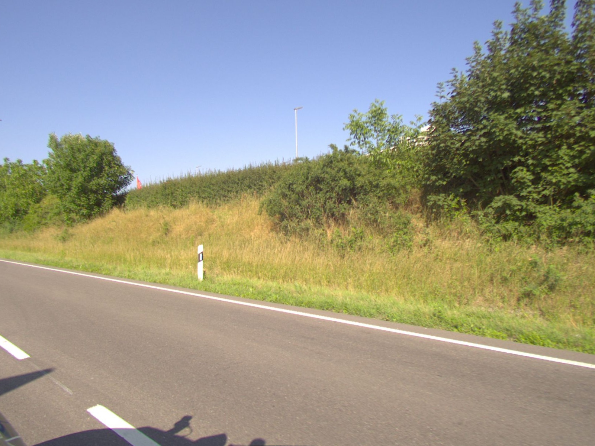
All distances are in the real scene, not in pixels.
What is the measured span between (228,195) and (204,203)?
207 cm

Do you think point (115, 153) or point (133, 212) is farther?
point (115, 153)

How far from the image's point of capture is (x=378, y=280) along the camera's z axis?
883cm

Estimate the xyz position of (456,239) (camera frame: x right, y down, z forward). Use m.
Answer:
(4.10, 0.41, 9.88)

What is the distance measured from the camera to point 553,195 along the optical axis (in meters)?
10.4

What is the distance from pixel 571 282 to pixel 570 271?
9.4 inches

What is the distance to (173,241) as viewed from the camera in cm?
1713

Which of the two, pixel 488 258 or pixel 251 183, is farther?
pixel 251 183

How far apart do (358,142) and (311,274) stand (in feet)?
16.5

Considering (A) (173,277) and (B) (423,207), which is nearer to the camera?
(A) (173,277)

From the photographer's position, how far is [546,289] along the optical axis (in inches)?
285

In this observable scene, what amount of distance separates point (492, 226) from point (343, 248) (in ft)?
12.2

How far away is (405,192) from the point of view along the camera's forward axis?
11.0 m

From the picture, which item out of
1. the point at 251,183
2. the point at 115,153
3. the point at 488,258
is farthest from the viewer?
the point at 115,153

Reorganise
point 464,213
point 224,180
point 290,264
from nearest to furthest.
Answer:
point 464,213, point 290,264, point 224,180

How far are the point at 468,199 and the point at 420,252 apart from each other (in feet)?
7.45

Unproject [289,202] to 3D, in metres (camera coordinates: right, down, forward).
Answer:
(-0.28, -0.67, 12.63)

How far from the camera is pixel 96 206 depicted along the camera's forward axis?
27.9 meters

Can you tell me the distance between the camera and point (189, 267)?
41.5 feet

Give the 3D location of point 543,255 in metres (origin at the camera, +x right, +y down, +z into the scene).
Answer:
(4.63, 0.60, 7.29)

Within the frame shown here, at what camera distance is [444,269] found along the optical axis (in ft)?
28.5

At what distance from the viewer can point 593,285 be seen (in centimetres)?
711

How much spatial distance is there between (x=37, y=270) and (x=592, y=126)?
1717 centimetres
